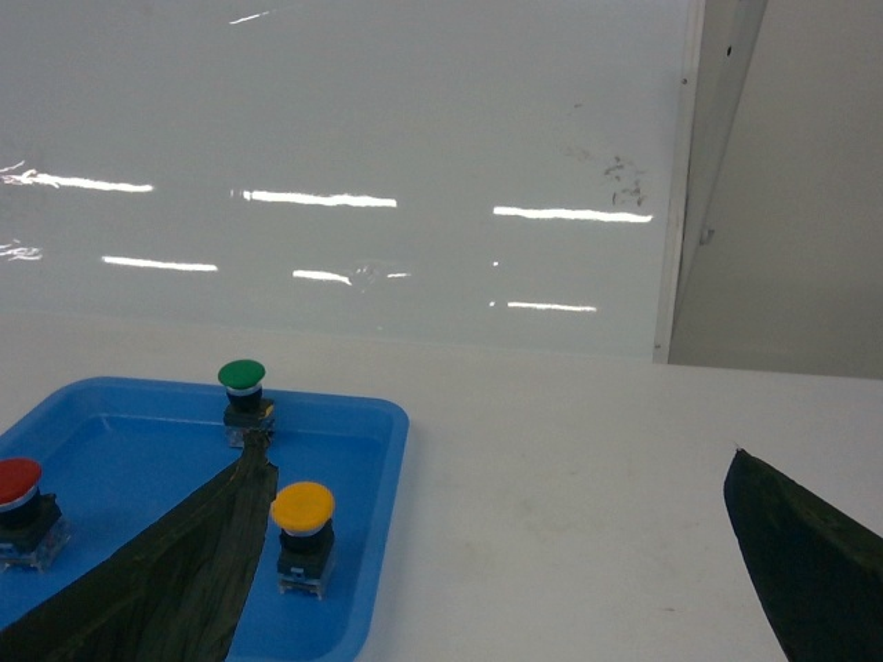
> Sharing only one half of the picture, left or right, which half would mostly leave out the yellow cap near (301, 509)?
Right.
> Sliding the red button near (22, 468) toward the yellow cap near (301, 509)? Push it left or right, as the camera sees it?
Right.
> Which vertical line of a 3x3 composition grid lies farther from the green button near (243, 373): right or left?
Right.
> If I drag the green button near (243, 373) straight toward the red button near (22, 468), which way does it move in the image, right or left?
Left.
